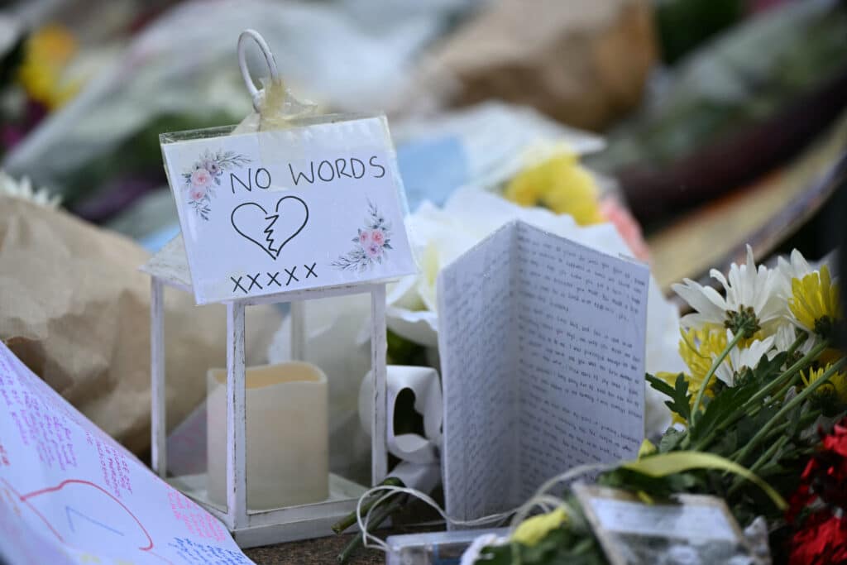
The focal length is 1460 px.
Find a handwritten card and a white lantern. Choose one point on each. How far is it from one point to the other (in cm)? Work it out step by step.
Handwritten card: pixel (537, 364), depth ≈ 79.8 cm
White lantern: pixel (260, 246), depth ≈ 73.2 cm
Difference in the image plane ≈ 15.7 cm
Depth difference = 79.8 − 73.2 = 6.6 cm
Distance = √(difference in the image plane² + depth difference²) = √(15.7² + 6.6²) = 17.0 cm
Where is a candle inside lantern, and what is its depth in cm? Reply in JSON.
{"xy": [275, 436], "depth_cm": 78.3}
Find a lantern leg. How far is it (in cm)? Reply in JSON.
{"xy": [235, 418], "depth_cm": 74.9}
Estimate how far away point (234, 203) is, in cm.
73.5
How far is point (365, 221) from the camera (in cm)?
75.3
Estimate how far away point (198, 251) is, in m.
0.722
